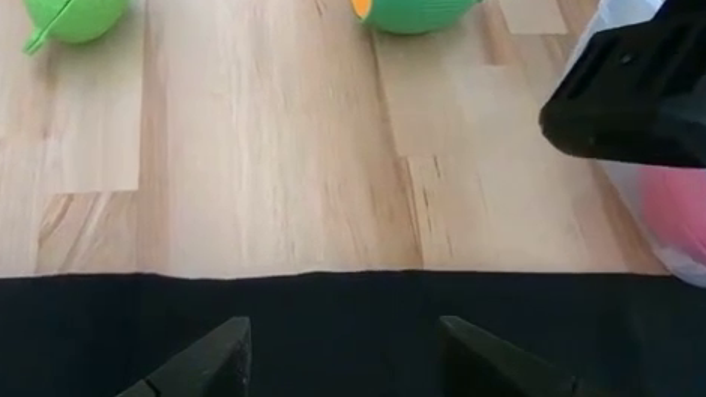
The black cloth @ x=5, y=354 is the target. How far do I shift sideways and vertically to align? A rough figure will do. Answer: Just 129 mm to the left and 49 mm down.
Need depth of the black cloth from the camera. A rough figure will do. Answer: It's 192 mm away.
